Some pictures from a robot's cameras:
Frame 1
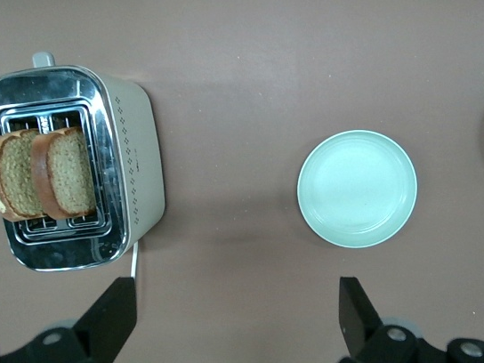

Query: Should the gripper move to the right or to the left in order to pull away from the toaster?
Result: right
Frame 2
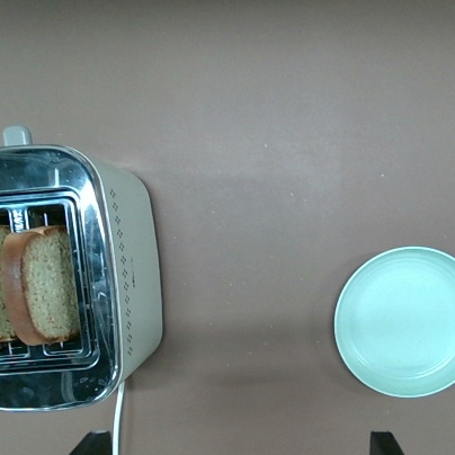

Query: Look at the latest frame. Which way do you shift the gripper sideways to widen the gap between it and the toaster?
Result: right
